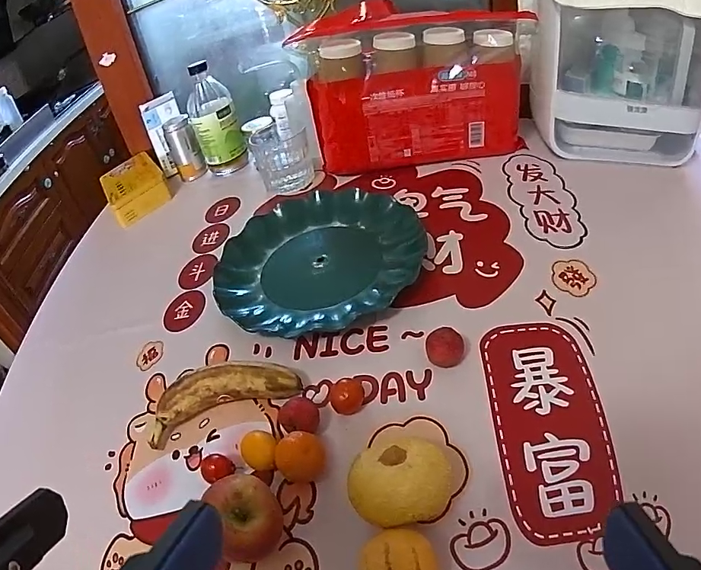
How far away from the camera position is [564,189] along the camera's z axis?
0.571m

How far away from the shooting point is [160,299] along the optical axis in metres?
0.555

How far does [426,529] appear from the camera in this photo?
300mm

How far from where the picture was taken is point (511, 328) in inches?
16.50

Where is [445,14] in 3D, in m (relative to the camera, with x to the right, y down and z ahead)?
(0.109, -0.364, 0.534)

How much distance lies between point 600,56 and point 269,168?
48.0 cm

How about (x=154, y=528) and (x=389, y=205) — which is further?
(x=389, y=205)

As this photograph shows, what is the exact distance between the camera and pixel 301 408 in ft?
1.199

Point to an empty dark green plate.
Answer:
(322,260)

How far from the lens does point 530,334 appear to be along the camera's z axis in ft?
1.344

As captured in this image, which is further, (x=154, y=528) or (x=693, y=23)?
(x=693, y=23)

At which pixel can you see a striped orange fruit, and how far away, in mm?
(398, 567), 243 mm

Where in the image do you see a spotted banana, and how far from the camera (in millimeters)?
(225, 389), 399 millimeters

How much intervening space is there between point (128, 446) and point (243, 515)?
190mm

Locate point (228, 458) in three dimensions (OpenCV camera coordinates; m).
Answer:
(-0.109, 0.146, 0.376)

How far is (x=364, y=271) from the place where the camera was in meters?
0.500

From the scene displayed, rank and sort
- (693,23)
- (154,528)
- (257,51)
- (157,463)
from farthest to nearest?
(257,51), (693,23), (157,463), (154,528)

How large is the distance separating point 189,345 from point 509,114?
513 millimetres

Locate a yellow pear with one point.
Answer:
(400,480)

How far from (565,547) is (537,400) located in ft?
0.423

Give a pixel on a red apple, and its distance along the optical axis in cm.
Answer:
[243, 517], 28.6 cm

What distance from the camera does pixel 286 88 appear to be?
2.473ft
